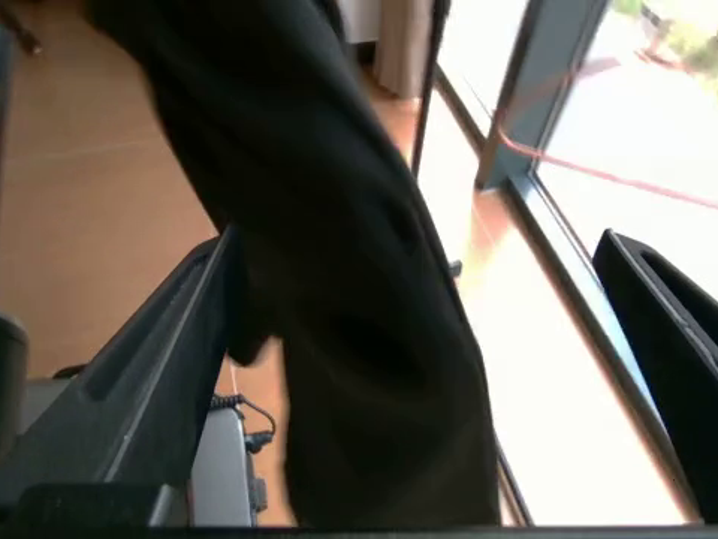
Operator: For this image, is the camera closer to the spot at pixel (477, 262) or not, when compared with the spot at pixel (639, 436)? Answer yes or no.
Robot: no
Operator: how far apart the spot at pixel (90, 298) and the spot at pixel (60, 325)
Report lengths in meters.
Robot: 0.10 meters
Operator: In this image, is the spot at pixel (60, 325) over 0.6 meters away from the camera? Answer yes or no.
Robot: yes
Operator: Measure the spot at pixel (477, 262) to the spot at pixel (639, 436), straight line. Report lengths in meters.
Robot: 0.61 meters
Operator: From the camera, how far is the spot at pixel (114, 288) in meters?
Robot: 1.34 meters
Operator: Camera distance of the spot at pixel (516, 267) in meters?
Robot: 1.41 meters
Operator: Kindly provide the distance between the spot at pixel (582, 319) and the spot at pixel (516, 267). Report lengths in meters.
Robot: 0.23 meters
